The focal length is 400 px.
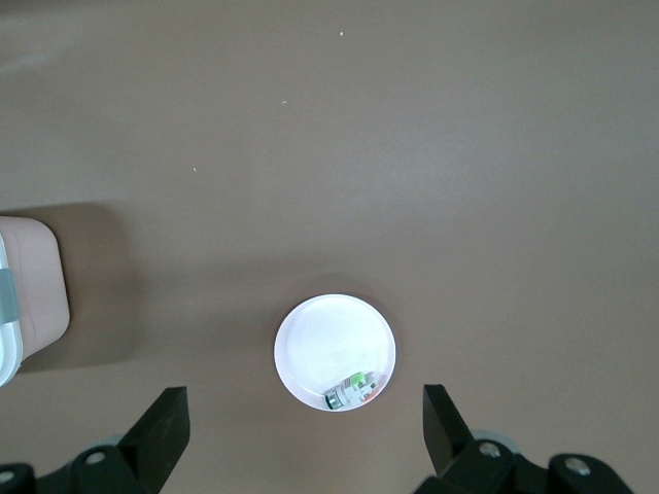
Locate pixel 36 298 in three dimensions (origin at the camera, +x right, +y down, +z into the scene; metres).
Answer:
(-0.399, 0.068, 0.532)

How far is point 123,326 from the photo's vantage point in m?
0.62

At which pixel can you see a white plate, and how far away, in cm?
(324, 344), 61.4 cm

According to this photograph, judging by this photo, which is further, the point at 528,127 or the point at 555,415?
the point at 555,415

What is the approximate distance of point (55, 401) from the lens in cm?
63.9

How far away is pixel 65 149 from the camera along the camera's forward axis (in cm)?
60.1

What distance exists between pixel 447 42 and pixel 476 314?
406 mm

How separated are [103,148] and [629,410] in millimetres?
911

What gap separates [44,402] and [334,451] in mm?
475

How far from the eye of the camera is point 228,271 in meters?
0.61

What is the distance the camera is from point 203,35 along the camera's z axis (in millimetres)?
581

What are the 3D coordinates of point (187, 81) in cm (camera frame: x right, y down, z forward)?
(-21.4, -24.8, 58.8)

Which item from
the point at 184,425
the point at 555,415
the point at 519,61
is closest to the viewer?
the point at 184,425

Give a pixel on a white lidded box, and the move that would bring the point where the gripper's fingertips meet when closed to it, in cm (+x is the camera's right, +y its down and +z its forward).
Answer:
(26, 298), offset (-38.4, 0.5, 34.6)

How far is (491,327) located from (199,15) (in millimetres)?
641

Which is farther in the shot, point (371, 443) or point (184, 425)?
point (371, 443)

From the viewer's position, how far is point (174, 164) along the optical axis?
600 mm

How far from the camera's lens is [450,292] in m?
0.61

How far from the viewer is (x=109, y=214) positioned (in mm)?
609
